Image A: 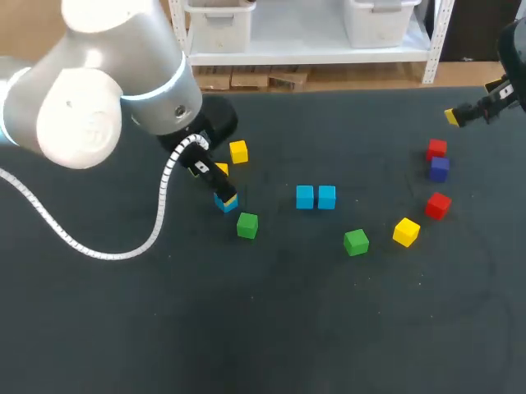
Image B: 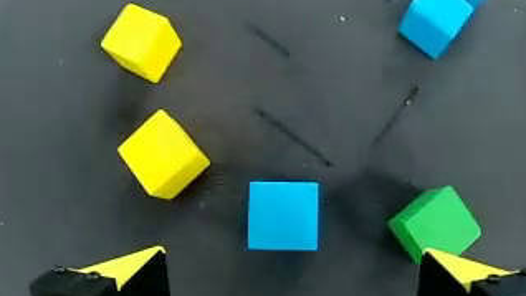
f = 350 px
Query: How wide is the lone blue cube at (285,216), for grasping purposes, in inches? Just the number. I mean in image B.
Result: 1.2
